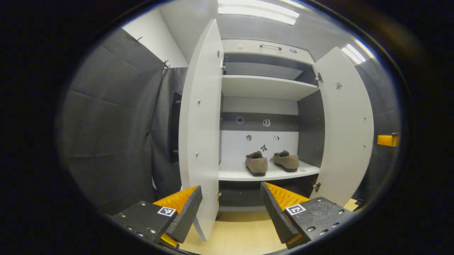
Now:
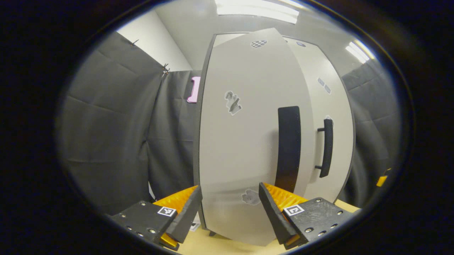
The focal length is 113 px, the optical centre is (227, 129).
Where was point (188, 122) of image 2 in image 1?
hidden
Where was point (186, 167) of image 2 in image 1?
hidden
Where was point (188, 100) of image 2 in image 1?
hidden
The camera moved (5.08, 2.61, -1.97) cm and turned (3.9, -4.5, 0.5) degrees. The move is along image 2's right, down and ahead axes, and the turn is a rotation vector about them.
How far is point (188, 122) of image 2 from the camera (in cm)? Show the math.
Same point in image 1: hidden, so can't triangulate
Depth by eye ≈ 96.4 cm
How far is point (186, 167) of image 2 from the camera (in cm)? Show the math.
Same point in image 1: hidden, so can't triangulate
Depth by eye ≈ 91.4 cm
